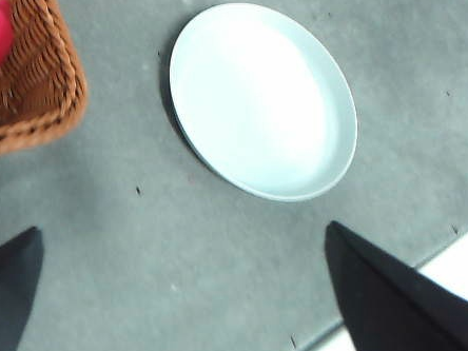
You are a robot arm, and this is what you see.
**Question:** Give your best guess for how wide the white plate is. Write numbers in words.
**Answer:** nineteen centimetres

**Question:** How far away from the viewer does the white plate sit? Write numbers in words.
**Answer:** forty-three centimetres

